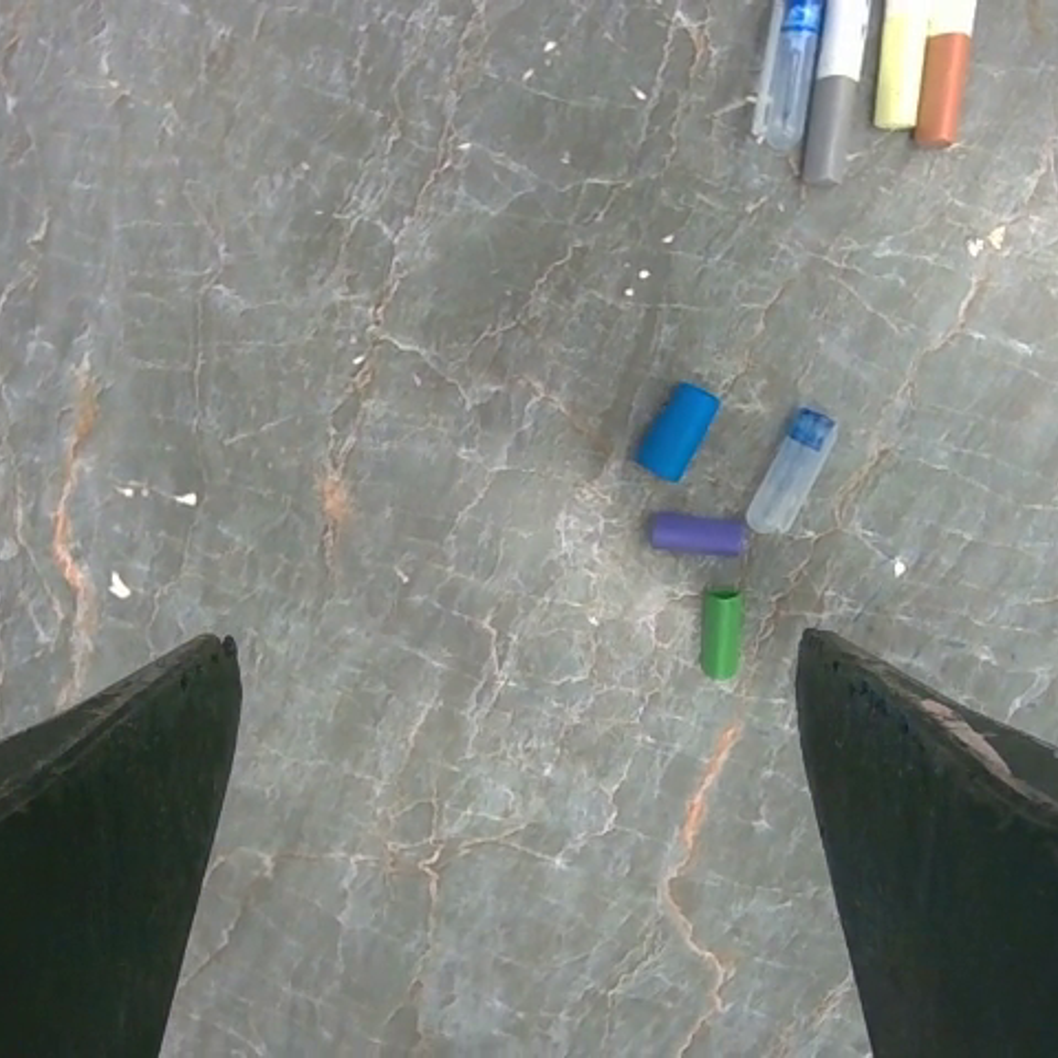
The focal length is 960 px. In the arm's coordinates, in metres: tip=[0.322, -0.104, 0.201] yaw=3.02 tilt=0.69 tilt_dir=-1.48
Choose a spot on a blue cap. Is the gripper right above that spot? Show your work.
Blue cap: pixel (677, 435)
Going straight down, the gripper lands at: (613, 474)
Gap right in the image ≈ 0.022 m
Gap up in the image ≈ 0.016 m
Image right, in the arm's axes = (cos(yaw), sin(yaw)) = (cos(3.02), sin(3.02)) = (-0.993, 0.121)
Image up, in the arm's axes = (-sin(yaw), cos(yaw)) = (-0.121, -0.993)
Move = gap right × image right + gap up × image up = 0.022 × (-0.993, 0.121) + 0.016 × (-0.121, -0.993) = (-0.024, -0.013) m
New position = tip + move = (0.322, -0.104) + (-0.024, -0.013) = (0.298, -0.117) m
Distance to move = √((-0.024)² + (-0.013)²) = 0.027 m
Lined up (within 0.02 m)? 0.027 ≥ 0.02, so no
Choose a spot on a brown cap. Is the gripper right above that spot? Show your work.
Brown cap: pixel (948, 49)
Going straight down, the gripper lands at: (613, 474)
Gap right in the image ≈ 0.099 m
Gap up in the image ≈ 0.131 m
Image right, in the arm's axes = (cos(yaw), sin(yaw)) = (cos(3.02), sin(3.02)) = (-0.993, 0.121)
Image up, in the arm's axes = (-sin(yaw), cos(yaw)) = (-0.121, -0.993)
Move = gap right × image right + gap up × image up = 0.099 × (-0.993, 0.121) + 0.131 × (-0.121, -0.993) = (-0.114, -0.118) m
New position = tip + move = (0.322, -0.104) + (-0.114, -0.118) = (0.208, -0.222) m
Distance to move = √((-0.114)² + (-0.118)²) = 0.164 m
Lined up (within 0.02 m)? 0.164 ≥ 0.02, so no
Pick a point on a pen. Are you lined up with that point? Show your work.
Pen: pixel (851, 42)
Going straight down, the gripper lands at: (613, 474)
Gap right in the image ≈ 0.070 m
Gap up in the image ≈ 0.134 m
Image right, in the arm's axes = (cos(yaw), sin(yaw)) = (cos(3.02), sin(3.02)) = (-0.993, 0.121)
Image up, in the arm's axes = (-sin(yaw), cos(yaw)) = (-0.121, -0.993)
Move = gap right × image right + gap up × image up = 0.070 × (-0.993, 0.121) + 0.134 × (-0.121, -0.993) = (-0.086, -0.125) m
New position = tip + move = (0.322, -0.104) + (-0.086, -0.125) = (0.236, -0.229) m
Distance to move = √((-0.086)² + (-0.125)²) = 0.152 m
Lined up (within 0.02 m)? 0.152 ≥ 0.02, so no
